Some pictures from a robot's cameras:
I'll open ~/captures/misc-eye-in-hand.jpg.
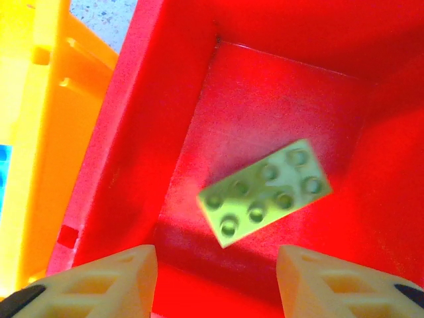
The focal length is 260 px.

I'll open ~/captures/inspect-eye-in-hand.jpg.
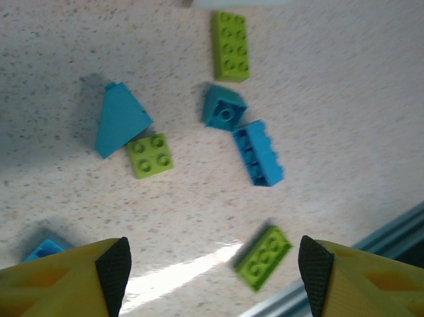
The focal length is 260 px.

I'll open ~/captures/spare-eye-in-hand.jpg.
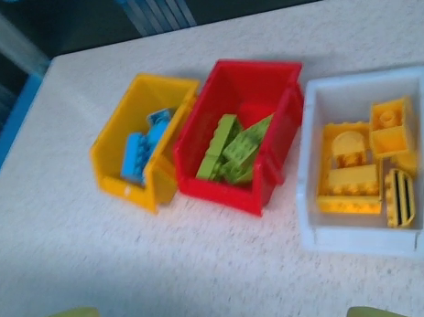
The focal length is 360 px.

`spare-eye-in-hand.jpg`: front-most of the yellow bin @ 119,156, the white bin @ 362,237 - the white bin
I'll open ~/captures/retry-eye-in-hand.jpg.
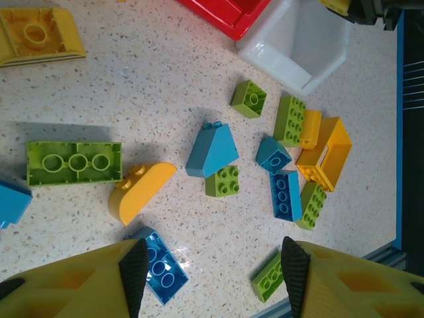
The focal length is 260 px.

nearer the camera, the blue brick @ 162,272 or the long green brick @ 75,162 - the long green brick
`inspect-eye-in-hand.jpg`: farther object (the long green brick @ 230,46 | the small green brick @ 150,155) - the long green brick
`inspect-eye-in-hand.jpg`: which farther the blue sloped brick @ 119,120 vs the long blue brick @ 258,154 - the long blue brick
